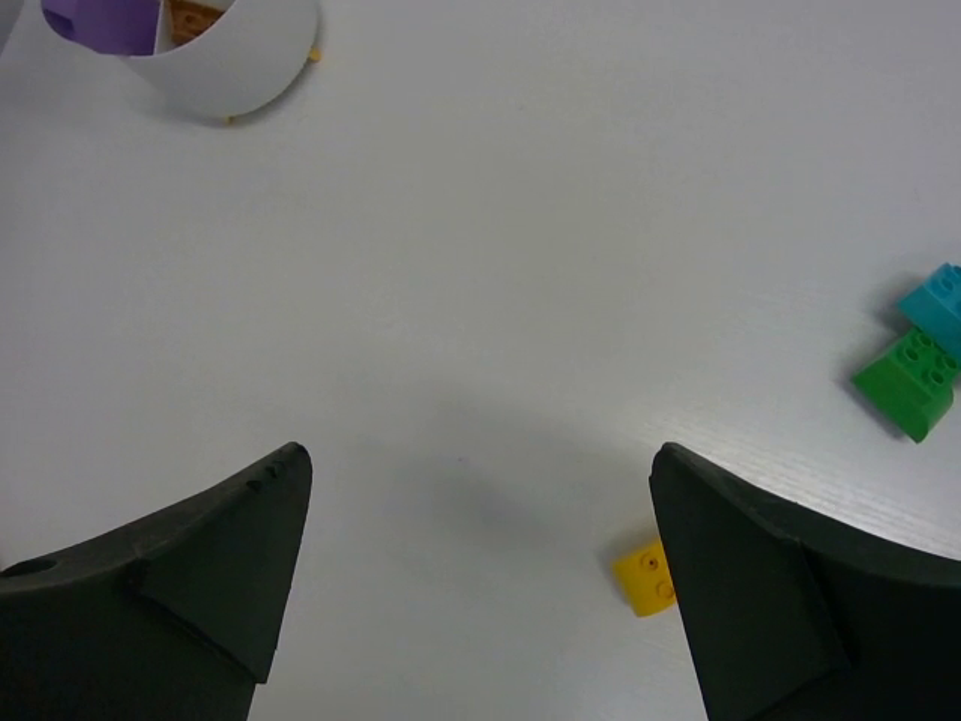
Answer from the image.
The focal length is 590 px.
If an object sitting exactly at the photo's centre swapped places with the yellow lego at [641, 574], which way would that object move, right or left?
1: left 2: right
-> 2
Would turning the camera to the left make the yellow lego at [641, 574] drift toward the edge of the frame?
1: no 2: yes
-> 2
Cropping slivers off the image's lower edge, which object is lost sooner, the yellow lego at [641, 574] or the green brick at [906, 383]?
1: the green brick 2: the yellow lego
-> 2
